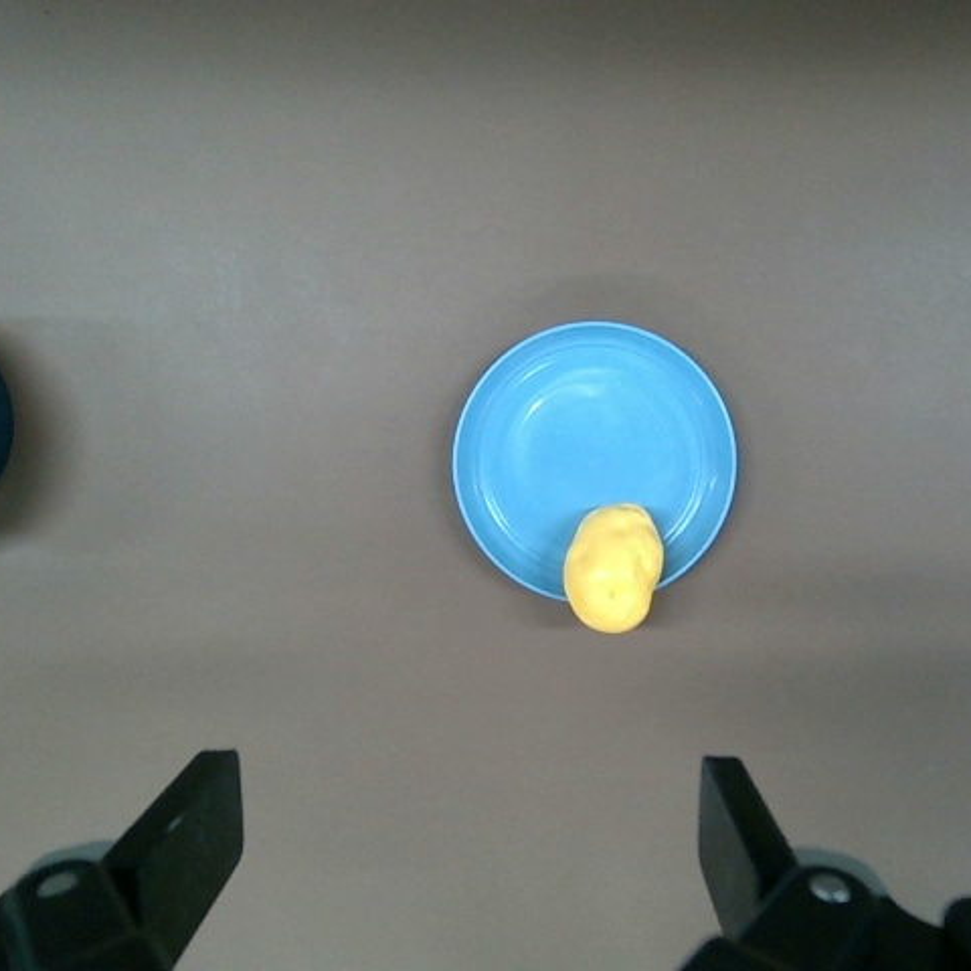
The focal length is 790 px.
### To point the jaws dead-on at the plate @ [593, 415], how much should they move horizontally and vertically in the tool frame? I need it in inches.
Right by 2.4 inches and up by 2.6 inches

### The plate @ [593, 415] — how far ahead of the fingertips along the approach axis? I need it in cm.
Roughly 41.5 centimetres

